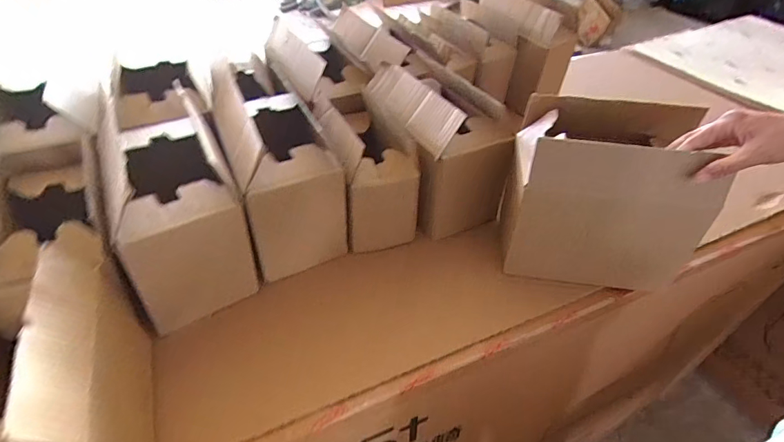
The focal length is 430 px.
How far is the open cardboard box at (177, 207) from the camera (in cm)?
55.9
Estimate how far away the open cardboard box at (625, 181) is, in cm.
58.0
